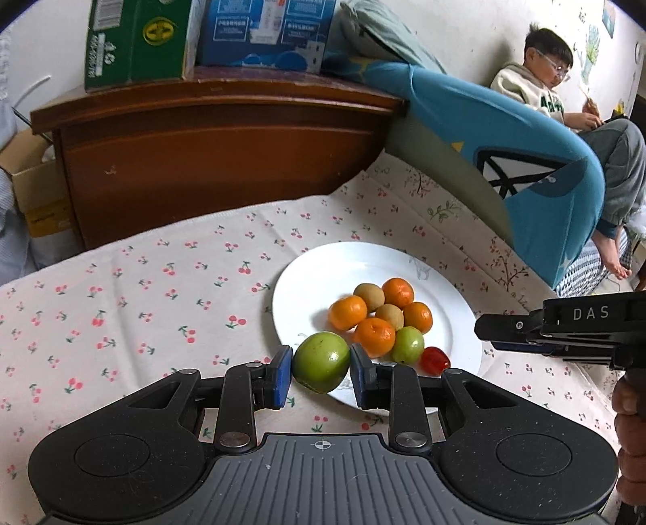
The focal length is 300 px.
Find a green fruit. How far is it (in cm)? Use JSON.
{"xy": [321, 360], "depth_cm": 13.6}
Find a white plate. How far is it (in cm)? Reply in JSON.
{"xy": [326, 274], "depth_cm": 30.4}
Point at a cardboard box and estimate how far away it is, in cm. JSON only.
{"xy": [261, 33], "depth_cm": 40.5}
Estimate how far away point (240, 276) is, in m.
0.284
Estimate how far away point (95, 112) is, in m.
0.206
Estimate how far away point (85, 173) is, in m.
0.252
